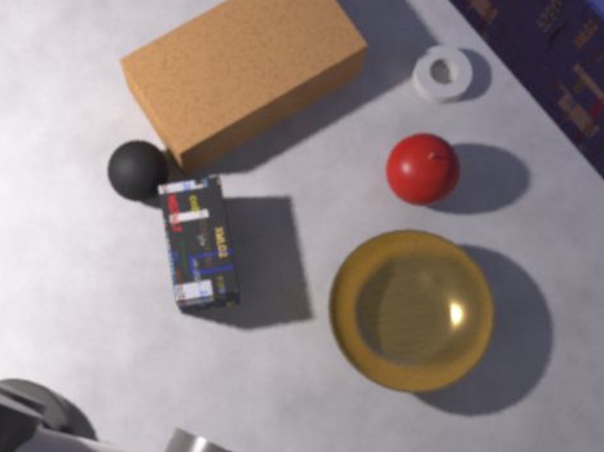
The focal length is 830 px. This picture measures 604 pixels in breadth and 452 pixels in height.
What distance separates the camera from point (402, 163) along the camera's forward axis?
87.3 centimetres

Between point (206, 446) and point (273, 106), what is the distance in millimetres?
455

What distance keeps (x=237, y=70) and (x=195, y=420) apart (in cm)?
37.0

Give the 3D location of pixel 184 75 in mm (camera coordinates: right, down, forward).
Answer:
(-124, -159, 873)

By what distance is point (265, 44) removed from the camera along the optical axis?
2.915 feet

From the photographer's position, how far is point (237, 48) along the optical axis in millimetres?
885

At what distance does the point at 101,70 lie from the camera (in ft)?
3.11

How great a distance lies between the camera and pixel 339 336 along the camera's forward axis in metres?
0.85

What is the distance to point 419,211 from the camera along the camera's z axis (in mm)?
928

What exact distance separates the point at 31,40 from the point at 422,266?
1.694 feet

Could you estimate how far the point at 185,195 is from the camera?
84.0cm

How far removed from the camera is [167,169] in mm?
878

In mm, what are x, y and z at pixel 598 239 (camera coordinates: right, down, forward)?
(323, 15, 932)

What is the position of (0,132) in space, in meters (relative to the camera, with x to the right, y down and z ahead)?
(-0.341, -0.106, 0.921)

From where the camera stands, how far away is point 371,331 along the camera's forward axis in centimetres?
88.3
